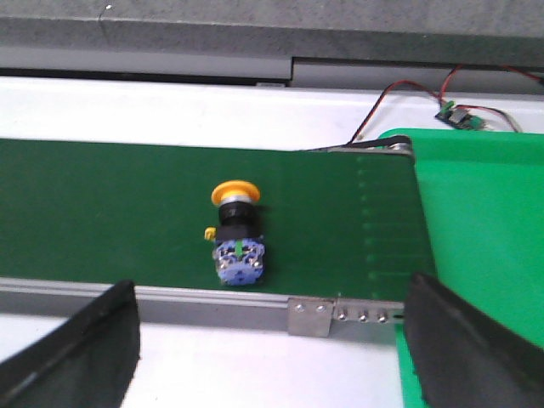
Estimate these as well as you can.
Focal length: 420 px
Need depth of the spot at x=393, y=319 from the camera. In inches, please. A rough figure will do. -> approximately 12 inches
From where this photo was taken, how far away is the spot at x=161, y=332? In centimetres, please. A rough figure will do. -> approximately 35 centimetres
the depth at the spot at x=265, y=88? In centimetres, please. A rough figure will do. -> approximately 56 centimetres
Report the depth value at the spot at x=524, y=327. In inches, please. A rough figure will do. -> approximately 14 inches
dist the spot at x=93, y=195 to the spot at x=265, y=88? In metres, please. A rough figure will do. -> approximately 0.28 metres
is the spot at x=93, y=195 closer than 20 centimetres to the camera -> nope
